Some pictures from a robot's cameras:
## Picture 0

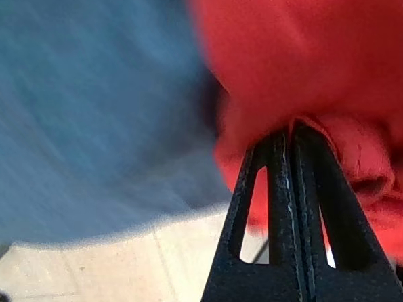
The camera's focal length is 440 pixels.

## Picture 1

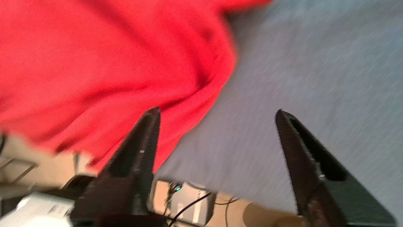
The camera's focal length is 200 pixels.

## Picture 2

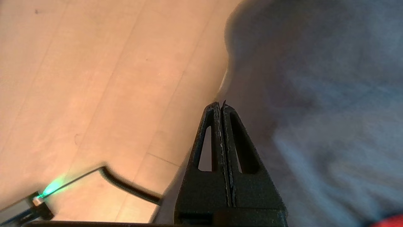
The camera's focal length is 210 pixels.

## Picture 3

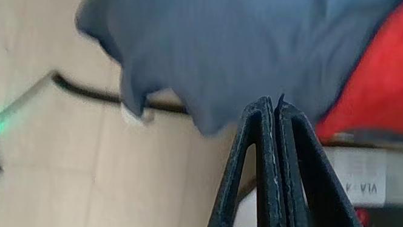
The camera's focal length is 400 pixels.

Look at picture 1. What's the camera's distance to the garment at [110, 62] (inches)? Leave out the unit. 6.3
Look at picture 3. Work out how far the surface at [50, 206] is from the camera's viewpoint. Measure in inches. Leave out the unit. 35.4
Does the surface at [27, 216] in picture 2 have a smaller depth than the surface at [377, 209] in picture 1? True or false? false
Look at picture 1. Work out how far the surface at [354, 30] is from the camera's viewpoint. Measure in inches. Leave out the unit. 5.1
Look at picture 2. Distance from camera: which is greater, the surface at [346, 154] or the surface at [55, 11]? surface at [55, 11]
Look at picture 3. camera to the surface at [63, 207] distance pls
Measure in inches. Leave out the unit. 35.4
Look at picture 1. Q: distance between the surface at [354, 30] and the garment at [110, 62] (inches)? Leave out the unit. 6.8
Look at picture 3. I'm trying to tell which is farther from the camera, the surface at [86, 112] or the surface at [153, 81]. surface at [86, 112]
